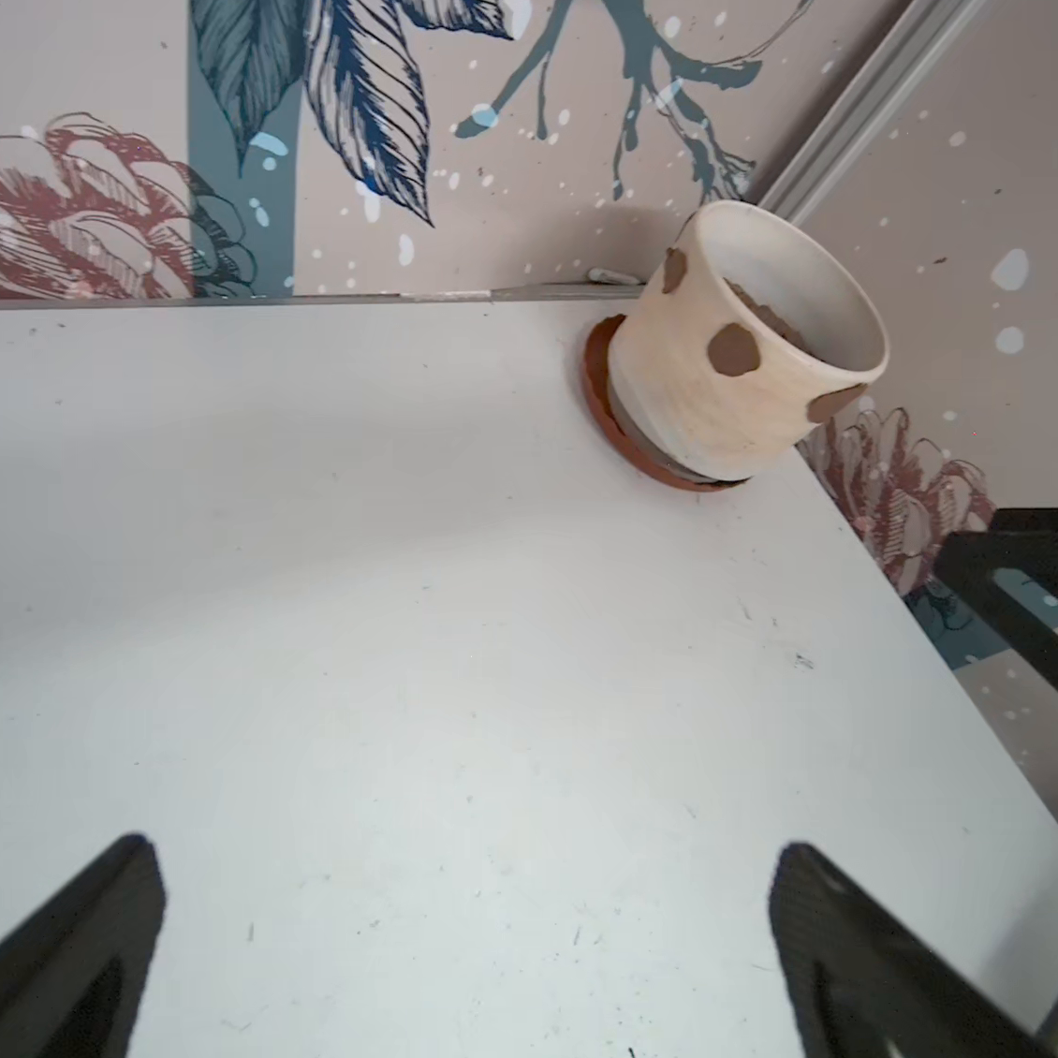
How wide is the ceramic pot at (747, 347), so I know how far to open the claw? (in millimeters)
about 250 mm

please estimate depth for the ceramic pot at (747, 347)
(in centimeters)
about 49 cm

